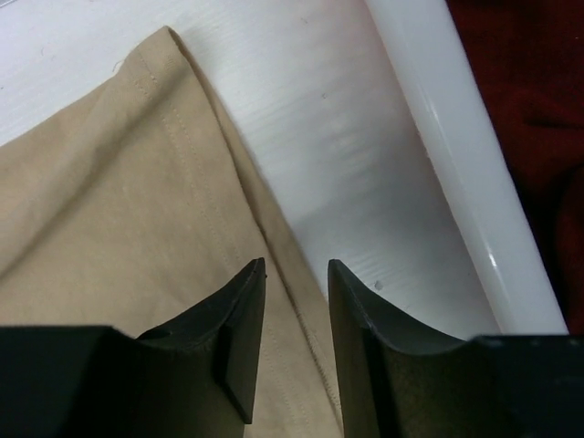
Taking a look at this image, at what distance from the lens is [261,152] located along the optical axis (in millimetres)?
171

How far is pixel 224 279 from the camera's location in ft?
0.585

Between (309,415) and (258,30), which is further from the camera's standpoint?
(309,415)

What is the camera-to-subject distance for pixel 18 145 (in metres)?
0.163

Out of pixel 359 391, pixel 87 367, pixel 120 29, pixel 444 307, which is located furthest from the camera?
pixel 444 307

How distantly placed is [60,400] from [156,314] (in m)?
0.160

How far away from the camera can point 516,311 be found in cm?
7.8

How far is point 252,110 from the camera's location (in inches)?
6.61

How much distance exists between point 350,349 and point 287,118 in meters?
0.118

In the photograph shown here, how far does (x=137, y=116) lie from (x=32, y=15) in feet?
0.204

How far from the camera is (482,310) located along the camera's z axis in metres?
0.189

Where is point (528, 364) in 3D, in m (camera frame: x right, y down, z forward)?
(0.021, 0.013, 0.032)

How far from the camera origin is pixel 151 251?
0.174 m

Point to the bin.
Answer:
(456, 155)

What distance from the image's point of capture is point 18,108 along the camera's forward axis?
162 mm

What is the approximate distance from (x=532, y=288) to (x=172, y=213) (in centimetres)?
14.8

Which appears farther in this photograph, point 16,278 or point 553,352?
point 16,278

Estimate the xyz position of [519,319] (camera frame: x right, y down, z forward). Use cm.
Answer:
(4.9, 2.1, 7.9)
